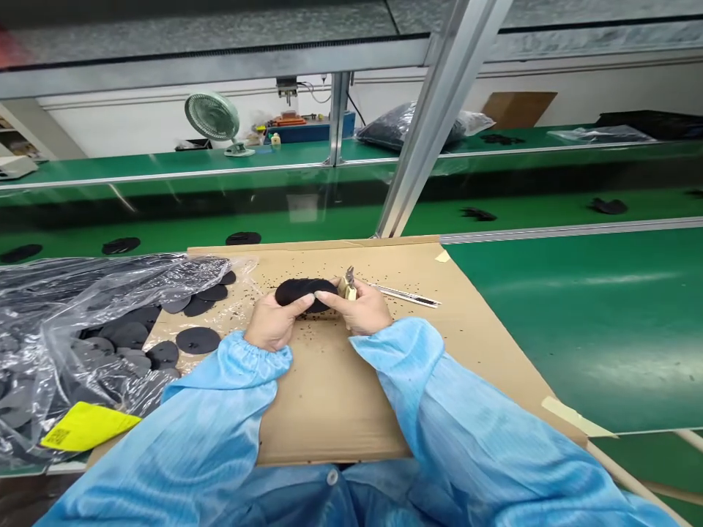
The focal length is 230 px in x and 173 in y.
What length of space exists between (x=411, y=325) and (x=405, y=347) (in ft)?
0.111

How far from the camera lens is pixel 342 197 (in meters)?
1.597

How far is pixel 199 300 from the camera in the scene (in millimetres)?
371

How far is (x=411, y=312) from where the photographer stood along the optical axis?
420 millimetres

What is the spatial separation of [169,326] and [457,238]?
0.571 metres

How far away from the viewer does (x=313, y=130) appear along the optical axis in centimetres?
125.7

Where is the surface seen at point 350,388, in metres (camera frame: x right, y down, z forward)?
(-0.004, 0.223, 0.319)

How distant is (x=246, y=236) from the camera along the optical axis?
0.528m

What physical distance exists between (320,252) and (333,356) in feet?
0.869

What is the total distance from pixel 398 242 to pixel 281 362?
38.4cm

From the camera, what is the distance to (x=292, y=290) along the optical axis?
0.310m

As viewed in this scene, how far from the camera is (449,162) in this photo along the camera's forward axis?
1.246 metres

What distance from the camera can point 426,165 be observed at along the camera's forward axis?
1.258ft

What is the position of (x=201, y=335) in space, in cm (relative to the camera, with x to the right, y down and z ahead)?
(-23.8, 15.5, 32.5)

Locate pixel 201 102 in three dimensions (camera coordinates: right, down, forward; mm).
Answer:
(-577, -833, 774)

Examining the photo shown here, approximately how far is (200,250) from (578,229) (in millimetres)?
818

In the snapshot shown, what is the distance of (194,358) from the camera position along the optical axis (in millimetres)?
297
